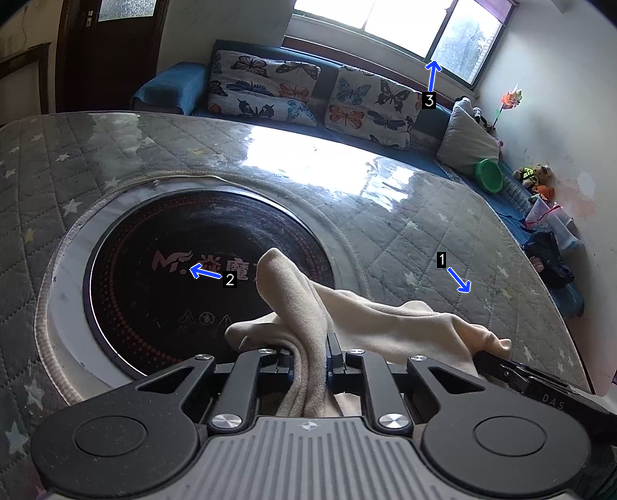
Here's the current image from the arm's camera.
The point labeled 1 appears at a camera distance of 343 mm.
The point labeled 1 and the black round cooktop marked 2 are 330 mm apart.
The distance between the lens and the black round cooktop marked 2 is 238 mm.
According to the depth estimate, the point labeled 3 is 2038 mm from the camera.
